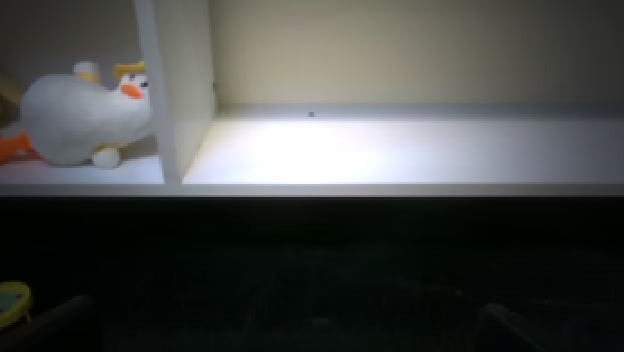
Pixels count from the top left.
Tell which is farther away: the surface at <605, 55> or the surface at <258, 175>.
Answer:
the surface at <605, 55>
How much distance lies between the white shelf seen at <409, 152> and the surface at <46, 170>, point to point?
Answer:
roughly 12.6 inches
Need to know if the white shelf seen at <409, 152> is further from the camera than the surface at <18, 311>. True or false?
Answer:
true
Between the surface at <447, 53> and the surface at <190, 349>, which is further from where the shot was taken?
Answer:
the surface at <447, 53>
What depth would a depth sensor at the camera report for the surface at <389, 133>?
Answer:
roughly 16.1 inches
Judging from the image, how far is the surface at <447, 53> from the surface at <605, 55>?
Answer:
roughly 7.3 inches
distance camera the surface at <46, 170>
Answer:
roughly 12.6 inches
